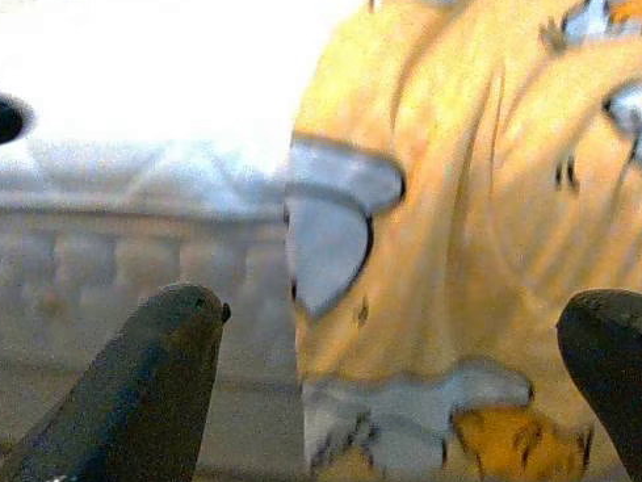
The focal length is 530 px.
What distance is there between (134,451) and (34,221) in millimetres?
554

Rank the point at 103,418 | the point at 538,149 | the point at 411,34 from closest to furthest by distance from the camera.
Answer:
the point at 103,418 → the point at 538,149 → the point at 411,34

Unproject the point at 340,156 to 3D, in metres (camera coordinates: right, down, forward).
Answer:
(0.017, -0.069, 0.447)

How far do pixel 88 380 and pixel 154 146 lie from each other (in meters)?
0.453

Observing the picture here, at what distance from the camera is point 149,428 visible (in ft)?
0.225

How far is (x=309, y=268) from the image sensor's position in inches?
18.96

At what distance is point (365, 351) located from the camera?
0.479m

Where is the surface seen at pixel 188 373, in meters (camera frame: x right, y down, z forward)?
(-0.020, 0.020, 0.082)

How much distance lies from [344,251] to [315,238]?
0.091ft

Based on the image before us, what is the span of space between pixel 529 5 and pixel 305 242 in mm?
330

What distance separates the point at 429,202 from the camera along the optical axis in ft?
1.377

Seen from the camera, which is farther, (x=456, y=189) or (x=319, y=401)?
(x=319, y=401)

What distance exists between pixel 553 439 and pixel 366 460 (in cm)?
19.3

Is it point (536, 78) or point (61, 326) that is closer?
point (536, 78)

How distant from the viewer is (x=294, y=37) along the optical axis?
59.9 cm

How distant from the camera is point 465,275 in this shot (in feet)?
1.471

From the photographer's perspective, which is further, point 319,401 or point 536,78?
point 319,401

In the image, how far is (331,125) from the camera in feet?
1.473

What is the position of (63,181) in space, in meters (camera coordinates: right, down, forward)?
(-0.238, -0.054, 0.514)

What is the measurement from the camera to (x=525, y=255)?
42.0 cm

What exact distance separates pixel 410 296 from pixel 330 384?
0.424 feet

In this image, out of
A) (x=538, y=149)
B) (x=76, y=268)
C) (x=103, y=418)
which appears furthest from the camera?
(x=76, y=268)

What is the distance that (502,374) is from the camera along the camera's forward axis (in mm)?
483
